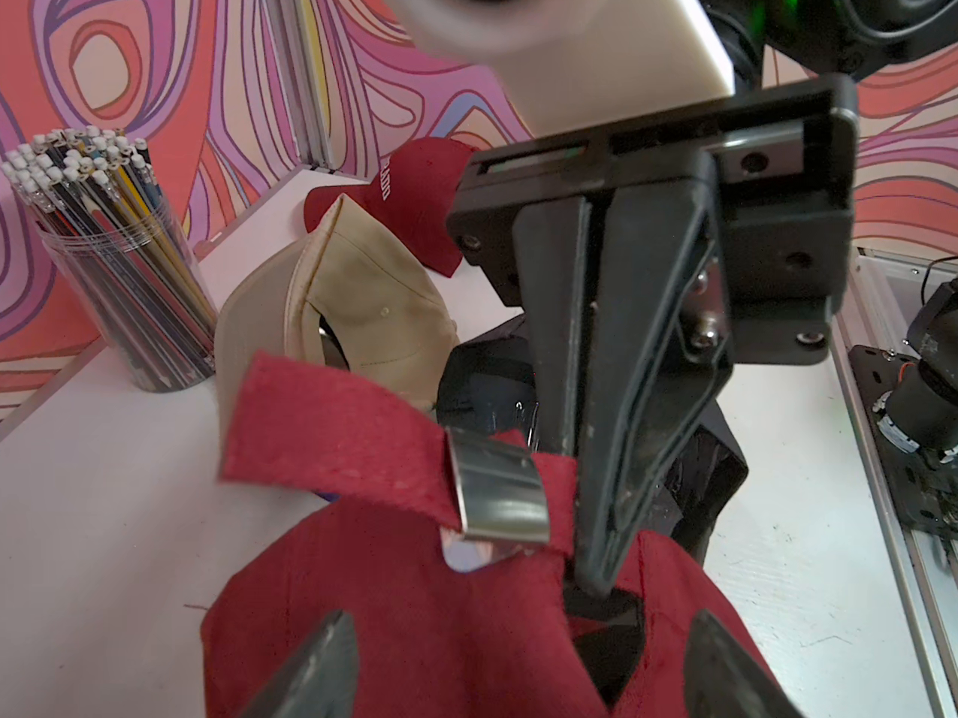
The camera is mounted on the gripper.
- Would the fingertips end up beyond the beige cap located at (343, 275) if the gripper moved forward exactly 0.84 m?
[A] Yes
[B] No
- A
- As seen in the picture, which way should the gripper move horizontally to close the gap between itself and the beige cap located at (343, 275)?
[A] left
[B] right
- A
